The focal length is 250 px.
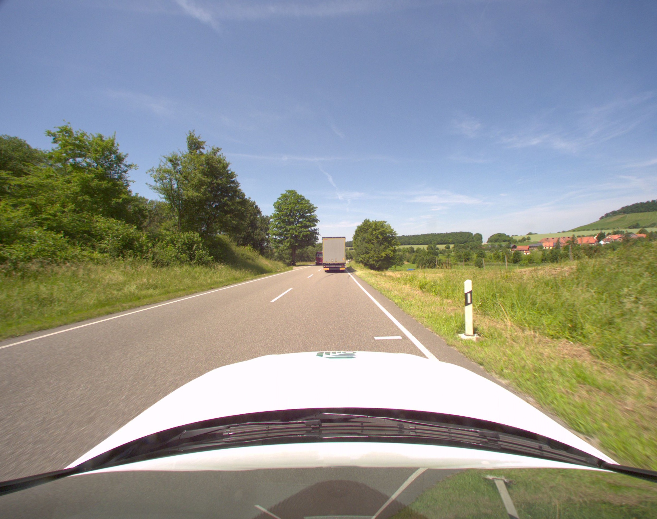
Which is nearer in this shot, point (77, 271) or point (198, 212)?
point (77, 271)

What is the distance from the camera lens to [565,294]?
214 inches

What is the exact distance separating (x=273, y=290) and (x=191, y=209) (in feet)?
57.3

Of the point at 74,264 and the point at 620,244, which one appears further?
the point at 74,264

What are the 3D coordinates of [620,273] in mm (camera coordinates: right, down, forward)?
(6586, 354, 5637)

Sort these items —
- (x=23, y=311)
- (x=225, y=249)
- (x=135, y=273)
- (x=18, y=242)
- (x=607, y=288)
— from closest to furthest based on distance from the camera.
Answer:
1. (x=607, y=288)
2. (x=23, y=311)
3. (x=18, y=242)
4. (x=135, y=273)
5. (x=225, y=249)

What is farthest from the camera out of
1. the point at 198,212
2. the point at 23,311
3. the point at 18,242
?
the point at 198,212

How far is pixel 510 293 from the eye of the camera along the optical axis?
6.27 meters

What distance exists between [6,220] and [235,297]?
11396 mm

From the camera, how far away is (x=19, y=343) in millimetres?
4665

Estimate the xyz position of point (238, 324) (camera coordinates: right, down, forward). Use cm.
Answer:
(-227, 157, 588)

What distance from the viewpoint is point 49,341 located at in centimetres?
473

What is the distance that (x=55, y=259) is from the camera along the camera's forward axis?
1094 cm

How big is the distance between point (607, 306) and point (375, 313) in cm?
450

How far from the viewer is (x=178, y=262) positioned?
19.7 m

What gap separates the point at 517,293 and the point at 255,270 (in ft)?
92.9

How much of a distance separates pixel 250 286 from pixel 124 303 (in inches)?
220

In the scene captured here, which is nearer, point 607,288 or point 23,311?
point 607,288

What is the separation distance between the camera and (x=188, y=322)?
5896 millimetres

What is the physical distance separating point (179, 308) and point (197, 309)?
2.28ft

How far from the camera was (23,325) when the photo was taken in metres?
5.80

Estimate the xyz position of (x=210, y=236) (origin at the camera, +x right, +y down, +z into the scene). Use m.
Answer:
(-15.14, -2.65, 30.43)

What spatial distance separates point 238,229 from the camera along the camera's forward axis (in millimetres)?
27535
